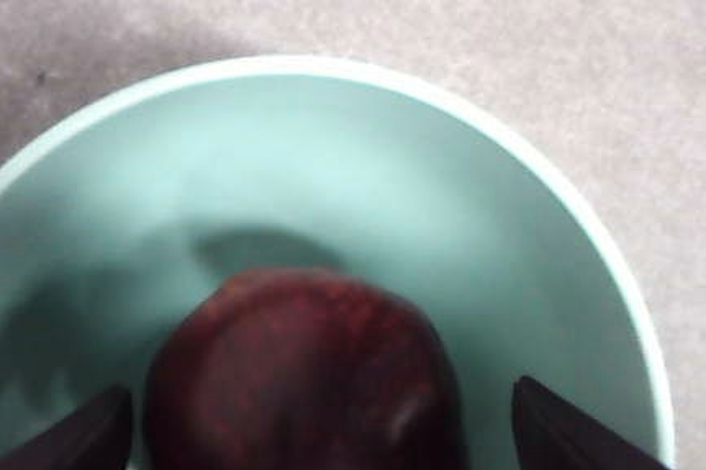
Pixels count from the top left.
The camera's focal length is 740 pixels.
How far apart are the jaw tips and the plum at 305,444? Give it in centimetres. A rough figure will do. Just the number.
=> 2
